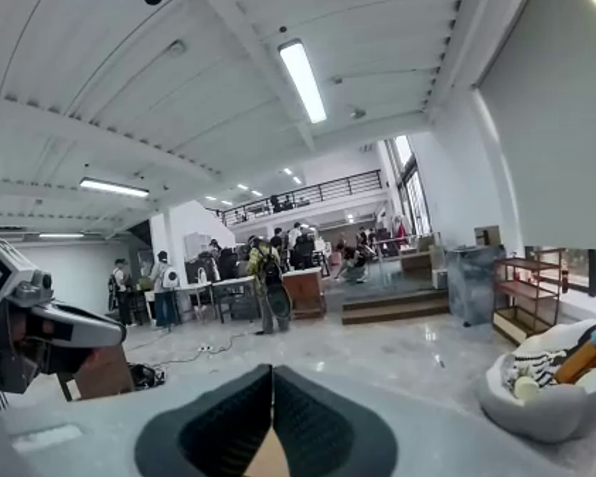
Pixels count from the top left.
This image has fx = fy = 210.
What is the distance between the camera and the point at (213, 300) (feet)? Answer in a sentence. That's 13.1 feet.
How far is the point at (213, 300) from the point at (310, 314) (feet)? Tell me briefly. Close to 6.7 feet.
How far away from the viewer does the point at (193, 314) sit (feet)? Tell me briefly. Depth: 13.5 feet.
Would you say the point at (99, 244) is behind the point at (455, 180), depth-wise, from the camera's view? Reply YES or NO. YES
